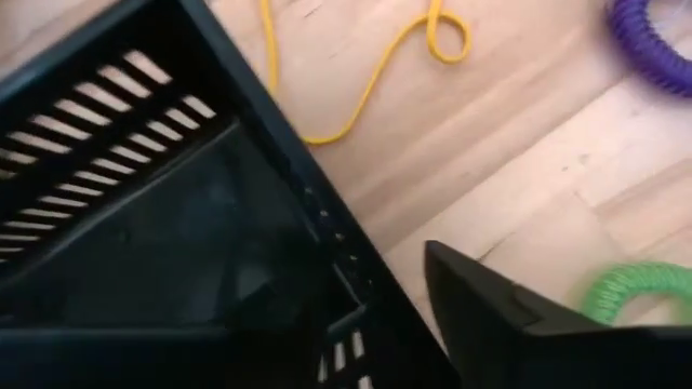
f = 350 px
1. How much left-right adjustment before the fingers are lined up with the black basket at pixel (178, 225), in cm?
Left 7.3 cm
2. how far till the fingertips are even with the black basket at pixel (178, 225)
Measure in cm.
2.1 cm
